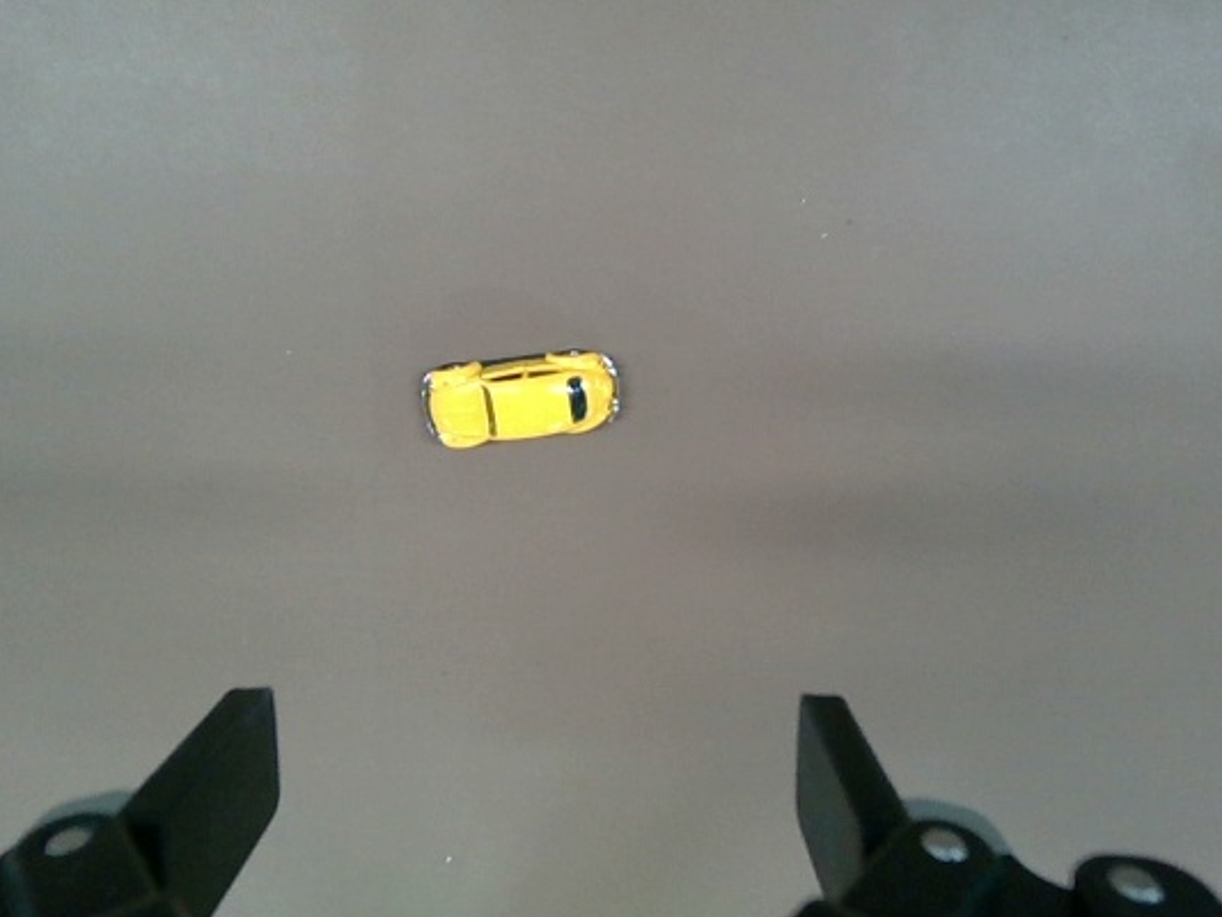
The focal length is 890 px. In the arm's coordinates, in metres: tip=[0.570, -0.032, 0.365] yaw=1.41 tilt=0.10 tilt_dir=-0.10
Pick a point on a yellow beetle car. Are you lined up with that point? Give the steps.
Yellow beetle car: pixel (544, 393)
Going straight down, the gripper lands at: (574, 370)
Gap right in the image ≈ -0.016 m
Gap up in the image ≈ -0.012 m
Image right, in the arm's axes = (cos(yaw), sin(yaw)) = (cos(1.41), sin(1.41)) = (0.160, 0.987)
Image up, in the arm's axes = (-sin(yaw), cos(yaw)) = (-0.987, 0.160)
Move = gap right * image right + gap up * image up = -0.016 * (0.160, 0.987) + (-0.012) * (-0.987, 0.160) = (0.009, -0.018) m
New position = tip + move = (0.570, -0.032) + (0.009, -0.018) = (0.579, -0.050) m
Length of the move = sqrt(0.009^2 + (-0.018)^2) = 0.02012 m
Lined up (within 0.02 m)? 0.02012 >= 0.02, so no
